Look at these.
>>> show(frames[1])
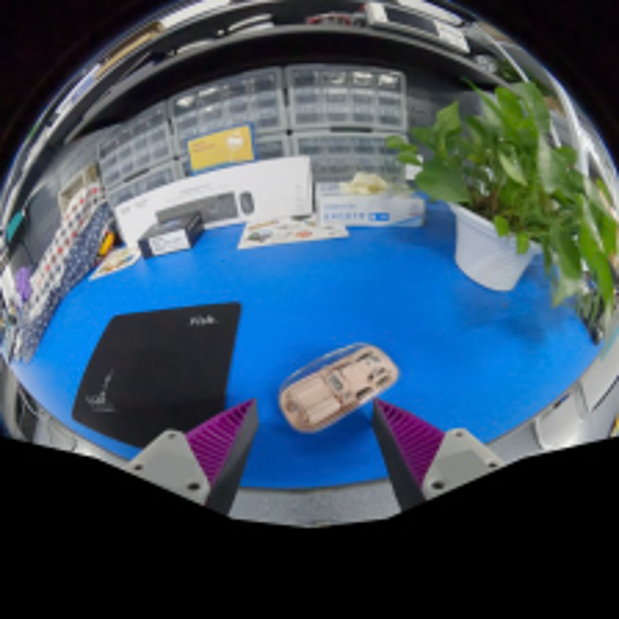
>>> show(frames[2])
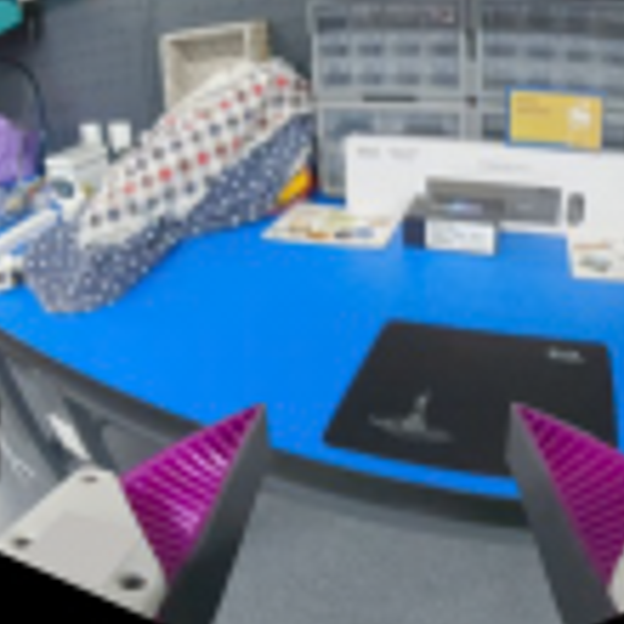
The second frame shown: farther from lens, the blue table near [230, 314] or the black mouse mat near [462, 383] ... The blue table
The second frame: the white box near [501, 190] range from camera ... 28.6 inches
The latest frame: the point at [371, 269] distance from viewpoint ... 27.9 inches
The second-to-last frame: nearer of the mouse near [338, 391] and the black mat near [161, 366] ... The mouse
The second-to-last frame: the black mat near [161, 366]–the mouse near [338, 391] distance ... 8.1 inches
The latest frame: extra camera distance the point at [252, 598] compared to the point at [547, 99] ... 18.3 inches
